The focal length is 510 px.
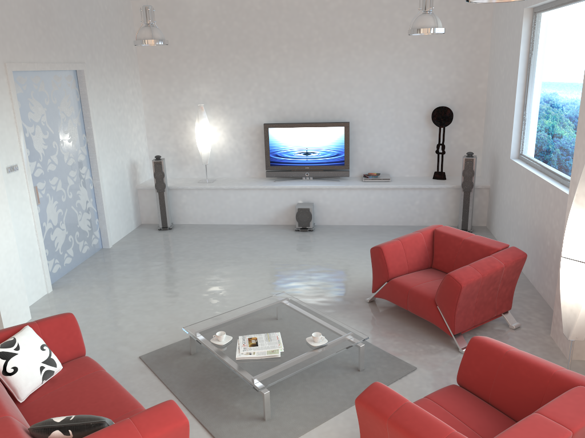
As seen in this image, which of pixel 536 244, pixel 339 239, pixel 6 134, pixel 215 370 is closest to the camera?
pixel 215 370

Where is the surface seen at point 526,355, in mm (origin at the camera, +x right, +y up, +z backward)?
(1417, -828, -3068)

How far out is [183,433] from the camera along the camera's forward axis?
2717 mm

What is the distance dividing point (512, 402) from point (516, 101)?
443 cm

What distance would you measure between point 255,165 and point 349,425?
5579mm

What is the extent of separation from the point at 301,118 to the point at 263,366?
521 cm

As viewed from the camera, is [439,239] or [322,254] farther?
[322,254]

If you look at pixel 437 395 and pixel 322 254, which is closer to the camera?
pixel 437 395

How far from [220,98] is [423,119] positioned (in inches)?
128

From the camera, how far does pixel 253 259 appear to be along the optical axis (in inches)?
264

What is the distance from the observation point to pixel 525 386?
9.74 feet

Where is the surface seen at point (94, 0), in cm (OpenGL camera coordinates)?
(-268, 296, -687)

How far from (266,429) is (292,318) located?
112 centimetres

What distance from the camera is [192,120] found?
27.6 feet

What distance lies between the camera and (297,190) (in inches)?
312

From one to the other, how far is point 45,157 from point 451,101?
5.78 m

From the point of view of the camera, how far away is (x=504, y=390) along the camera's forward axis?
306 cm

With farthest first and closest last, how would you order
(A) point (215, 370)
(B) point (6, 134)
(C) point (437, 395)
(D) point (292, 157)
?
1. (D) point (292, 157)
2. (B) point (6, 134)
3. (A) point (215, 370)
4. (C) point (437, 395)

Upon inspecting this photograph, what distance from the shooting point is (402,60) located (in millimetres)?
7744

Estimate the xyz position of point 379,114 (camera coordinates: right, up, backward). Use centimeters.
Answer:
(137, 166, -802)

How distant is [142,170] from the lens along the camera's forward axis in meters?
8.44

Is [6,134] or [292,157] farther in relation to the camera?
[292,157]

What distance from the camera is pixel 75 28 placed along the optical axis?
21.0ft
